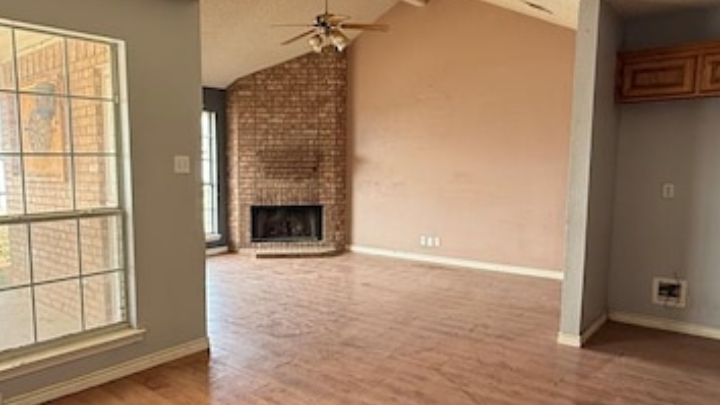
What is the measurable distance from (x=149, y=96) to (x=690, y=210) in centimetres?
402

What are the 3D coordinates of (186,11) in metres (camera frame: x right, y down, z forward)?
(-1.16, -1.25, 3.42)

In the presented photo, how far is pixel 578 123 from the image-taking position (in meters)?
3.98

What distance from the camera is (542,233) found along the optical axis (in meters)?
6.49

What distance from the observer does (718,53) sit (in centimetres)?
404

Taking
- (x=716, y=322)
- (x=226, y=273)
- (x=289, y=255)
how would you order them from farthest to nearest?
1. (x=289, y=255)
2. (x=226, y=273)
3. (x=716, y=322)

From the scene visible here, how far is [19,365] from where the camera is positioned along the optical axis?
2.60 meters

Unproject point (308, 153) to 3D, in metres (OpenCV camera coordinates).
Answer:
(-0.82, -0.70, 7.86)

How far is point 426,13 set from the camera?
7142 millimetres

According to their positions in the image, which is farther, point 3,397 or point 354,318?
point 354,318

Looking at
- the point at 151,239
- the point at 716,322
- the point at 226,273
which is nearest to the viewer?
the point at 151,239

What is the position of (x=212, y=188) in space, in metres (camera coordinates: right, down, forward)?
(-2.30, -0.21, 7.94)

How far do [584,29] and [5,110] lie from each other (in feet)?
12.1

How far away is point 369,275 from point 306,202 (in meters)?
2.00

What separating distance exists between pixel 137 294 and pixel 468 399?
2.09 meters

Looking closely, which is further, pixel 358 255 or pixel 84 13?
pixel 358 255

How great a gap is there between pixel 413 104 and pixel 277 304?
3.60 meters

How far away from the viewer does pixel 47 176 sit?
2855 millimetres

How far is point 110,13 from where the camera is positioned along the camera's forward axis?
298 centimetres

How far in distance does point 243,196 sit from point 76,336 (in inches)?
194

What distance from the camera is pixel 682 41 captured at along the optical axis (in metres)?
4.35

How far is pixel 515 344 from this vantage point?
405 centimetres

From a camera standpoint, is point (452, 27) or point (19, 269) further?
point (452, 27)
